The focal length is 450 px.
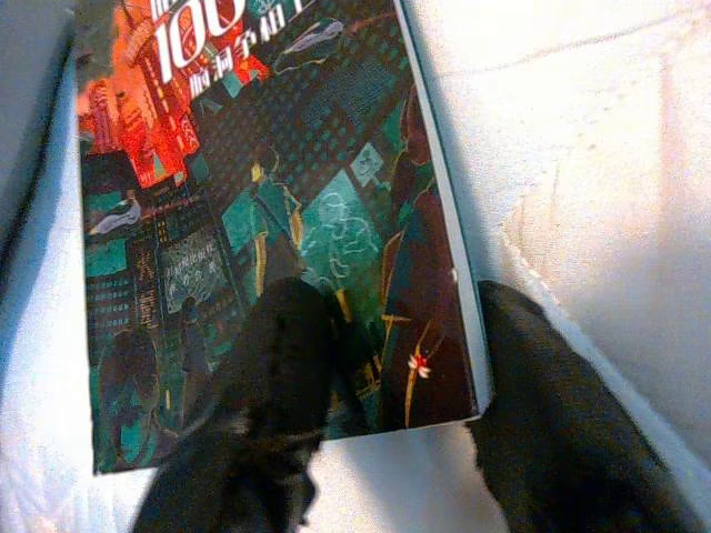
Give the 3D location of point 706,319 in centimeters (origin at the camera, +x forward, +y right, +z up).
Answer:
(7.7, 6.1, -0.9)

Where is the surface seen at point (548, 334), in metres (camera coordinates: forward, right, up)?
(0.071, 0.031, -0.011)

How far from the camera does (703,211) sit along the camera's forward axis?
0.078 metres

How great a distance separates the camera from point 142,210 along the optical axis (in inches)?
6.06

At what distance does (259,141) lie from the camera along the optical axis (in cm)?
12.4

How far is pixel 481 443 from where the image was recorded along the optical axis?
8.1cm

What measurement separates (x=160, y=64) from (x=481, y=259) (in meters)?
0.131

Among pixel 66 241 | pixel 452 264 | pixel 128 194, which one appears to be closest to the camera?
pixel 452 264

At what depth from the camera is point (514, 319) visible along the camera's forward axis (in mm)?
74

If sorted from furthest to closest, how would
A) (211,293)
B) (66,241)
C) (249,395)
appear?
(66,241) → (211,293) → (249,395)

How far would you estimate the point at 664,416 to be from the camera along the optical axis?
0.079m

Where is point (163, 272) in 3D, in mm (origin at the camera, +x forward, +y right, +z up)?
(142, -60, -2)

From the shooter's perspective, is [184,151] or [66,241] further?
[66,241]

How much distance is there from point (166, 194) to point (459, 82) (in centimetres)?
9.9

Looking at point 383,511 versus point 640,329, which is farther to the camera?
point 383,511

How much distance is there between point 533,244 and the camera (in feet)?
0.302

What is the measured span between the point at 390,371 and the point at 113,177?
13.5cm

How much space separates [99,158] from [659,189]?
18.2 cm

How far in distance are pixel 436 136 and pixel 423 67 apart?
0.022 meters

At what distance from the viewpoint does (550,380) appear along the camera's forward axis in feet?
0.217

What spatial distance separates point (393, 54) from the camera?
0.102 meters

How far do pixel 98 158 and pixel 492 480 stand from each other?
17.5 cm

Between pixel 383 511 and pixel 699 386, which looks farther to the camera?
pixel 383 511
